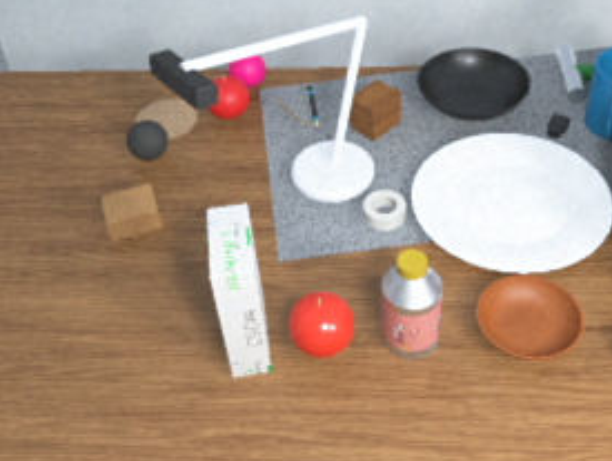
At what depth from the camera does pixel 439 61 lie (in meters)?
1.194

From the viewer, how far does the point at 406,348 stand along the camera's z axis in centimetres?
87.1

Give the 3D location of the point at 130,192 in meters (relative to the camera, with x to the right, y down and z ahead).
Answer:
(-0.225, -0.049, 1.049)

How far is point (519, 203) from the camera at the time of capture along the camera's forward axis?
102.2 centimetres

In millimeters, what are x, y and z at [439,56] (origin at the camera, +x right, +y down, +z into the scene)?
(198, -257, 1192)

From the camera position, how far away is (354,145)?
3.607ft

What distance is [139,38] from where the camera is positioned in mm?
1681

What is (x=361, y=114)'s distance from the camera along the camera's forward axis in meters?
1.114

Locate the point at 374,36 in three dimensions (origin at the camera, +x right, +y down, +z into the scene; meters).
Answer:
(0.141, -0.393, 1.633)

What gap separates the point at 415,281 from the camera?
2.677 ft

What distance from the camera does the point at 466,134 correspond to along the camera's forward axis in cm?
112.6

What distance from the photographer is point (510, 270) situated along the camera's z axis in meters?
0.936
